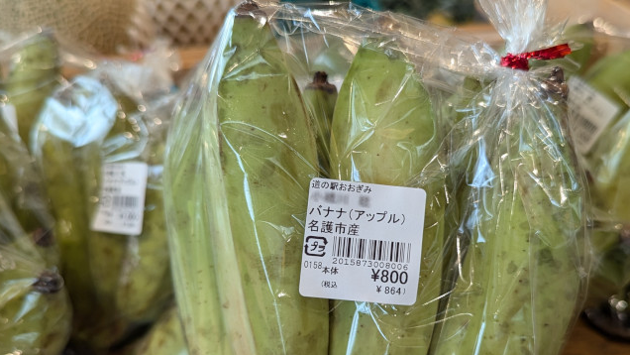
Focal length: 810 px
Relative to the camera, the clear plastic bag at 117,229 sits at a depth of 34.0 cm.
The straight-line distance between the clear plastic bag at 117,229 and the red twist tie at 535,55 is 18.5 cm.
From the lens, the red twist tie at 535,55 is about 27.3 cm away.
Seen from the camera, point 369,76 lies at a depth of 26.5 cm.
